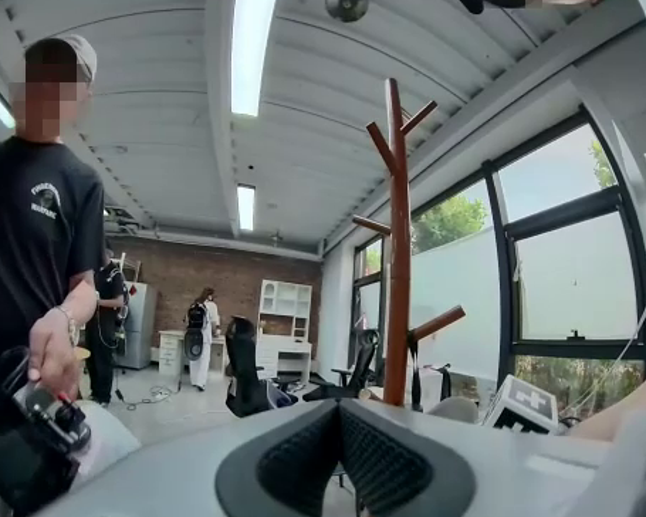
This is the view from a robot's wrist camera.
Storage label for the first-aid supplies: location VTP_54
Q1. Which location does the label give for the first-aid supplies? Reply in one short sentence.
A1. The label gives location VTP_54.

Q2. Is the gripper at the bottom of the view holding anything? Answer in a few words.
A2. No, it looks empty.

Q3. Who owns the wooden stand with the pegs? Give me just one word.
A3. Unknown

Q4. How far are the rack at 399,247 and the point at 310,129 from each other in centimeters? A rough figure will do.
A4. 217

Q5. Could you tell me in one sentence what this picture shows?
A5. A bright indoor workspace with a wooden coat stand, office chairs, white furniture, large windows and a few people, seen over a dark gripper.

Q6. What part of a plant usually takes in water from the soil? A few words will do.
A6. The roots

